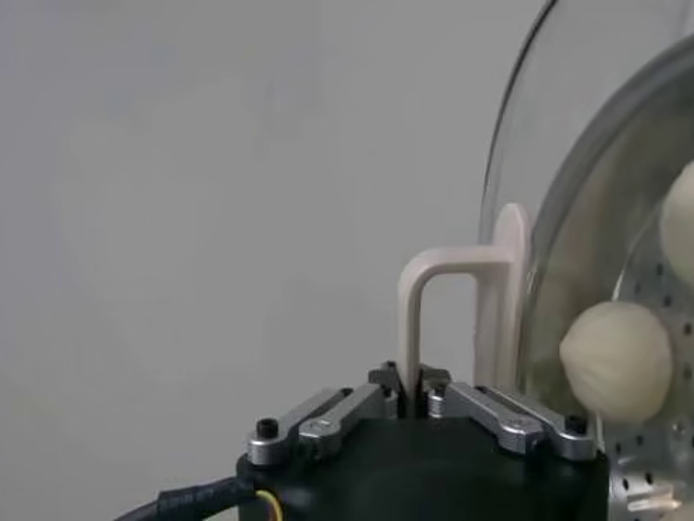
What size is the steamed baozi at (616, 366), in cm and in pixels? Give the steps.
Actual span ≈ 7.4 cm
Endpoints: (616, 302), (616, 422)
Span in pixels = 422 - 302 = 120 px
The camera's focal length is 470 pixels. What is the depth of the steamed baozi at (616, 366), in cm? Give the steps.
Distance from the camera = focal length · actual span / span in pixels = 470 · 7.4 / 120 = 29.0 cm
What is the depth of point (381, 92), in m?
0.52
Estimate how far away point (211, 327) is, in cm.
56.3
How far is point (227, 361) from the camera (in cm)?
57.2
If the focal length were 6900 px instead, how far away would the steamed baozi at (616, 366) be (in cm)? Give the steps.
Distance from the camera = focal length · actual span / span in pixels = 6900 · 7.4 / 120 = 425.5 cm
